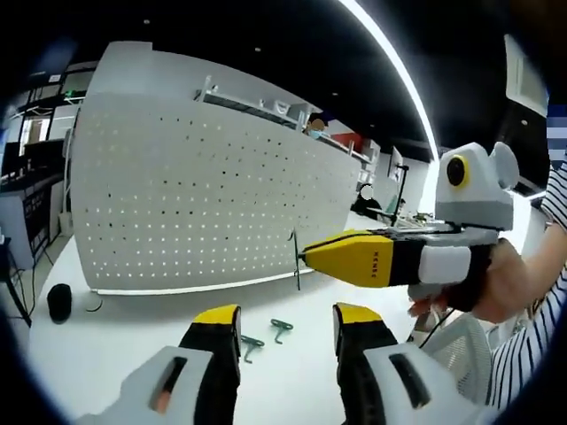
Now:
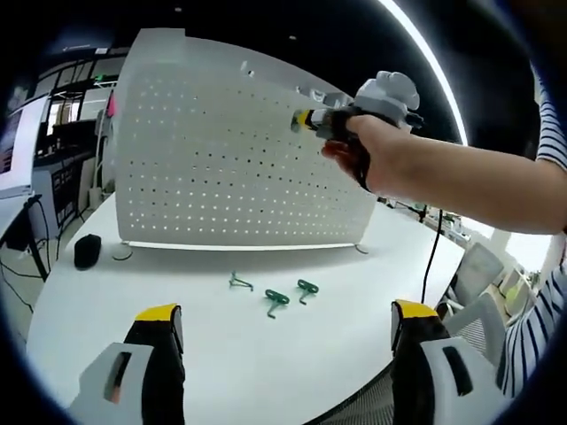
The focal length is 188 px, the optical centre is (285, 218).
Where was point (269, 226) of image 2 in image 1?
[236, 263]
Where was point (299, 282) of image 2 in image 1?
[273, 321]
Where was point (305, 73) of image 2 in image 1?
[270, 86]
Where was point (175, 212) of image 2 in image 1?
[139, 259]
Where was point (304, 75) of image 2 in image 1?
[269, 87]
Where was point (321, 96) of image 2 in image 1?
[285, 108]
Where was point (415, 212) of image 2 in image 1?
[385, 216]
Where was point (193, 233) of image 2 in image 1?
[159, 278]
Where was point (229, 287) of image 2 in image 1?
hidden
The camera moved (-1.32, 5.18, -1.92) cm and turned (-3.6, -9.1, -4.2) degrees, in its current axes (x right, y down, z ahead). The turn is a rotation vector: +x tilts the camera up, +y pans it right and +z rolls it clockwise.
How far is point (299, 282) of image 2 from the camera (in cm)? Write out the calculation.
Same point in image 1: (273, 321)
Lens distortion: too large to triangulate
Estimated depth: about 35.2 cm
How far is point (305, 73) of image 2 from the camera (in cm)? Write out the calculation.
Same point in image 1: (270, 86)
Lens distortion: too large to triangulate
Estimated depth: about 252.5 cm
